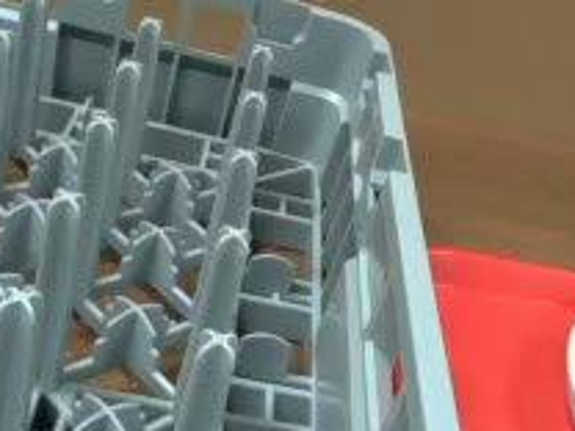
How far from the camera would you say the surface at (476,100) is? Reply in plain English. I'd say 64.6 centimetres.
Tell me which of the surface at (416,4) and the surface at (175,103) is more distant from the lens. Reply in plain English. The surface at (416,4) is further.
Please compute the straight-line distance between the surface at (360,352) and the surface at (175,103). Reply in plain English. It comes to 22.4 centimetres.
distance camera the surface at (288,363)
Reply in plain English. The surface at (288,363) sits about 34.1 centimetres away.
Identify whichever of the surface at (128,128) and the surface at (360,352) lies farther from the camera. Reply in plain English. I'd go with the surface at (128,128).
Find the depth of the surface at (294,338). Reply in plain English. Depth: 38.8 centimetres.
